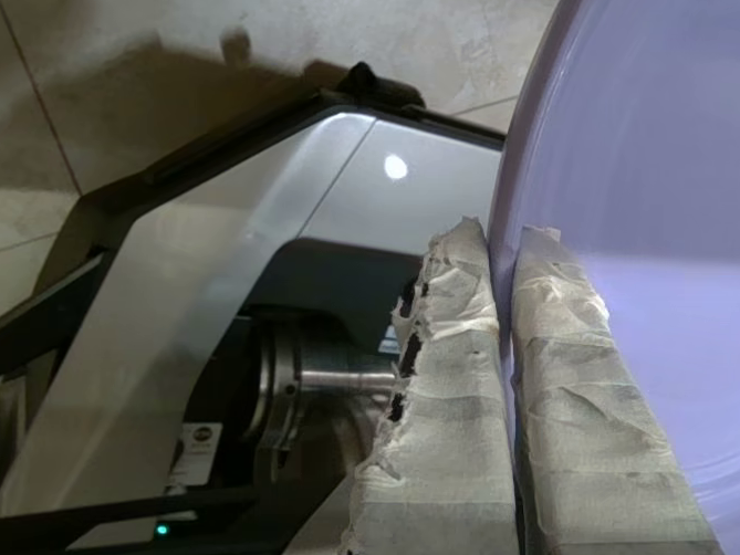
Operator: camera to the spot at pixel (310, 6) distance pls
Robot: 67.0cm
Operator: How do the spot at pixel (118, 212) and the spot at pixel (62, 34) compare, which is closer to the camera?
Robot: The spot at pixel (118, 212)
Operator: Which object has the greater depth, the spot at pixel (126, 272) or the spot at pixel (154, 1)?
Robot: The spot at pixel (154, 1)
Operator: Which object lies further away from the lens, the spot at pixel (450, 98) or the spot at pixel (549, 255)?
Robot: The spot at pixel (450, 98)
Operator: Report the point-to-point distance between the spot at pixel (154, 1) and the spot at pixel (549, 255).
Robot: 59.3cm
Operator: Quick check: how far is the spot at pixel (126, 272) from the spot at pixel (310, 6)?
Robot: 33.2cm
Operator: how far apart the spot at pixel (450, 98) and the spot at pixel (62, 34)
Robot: 36.7cm
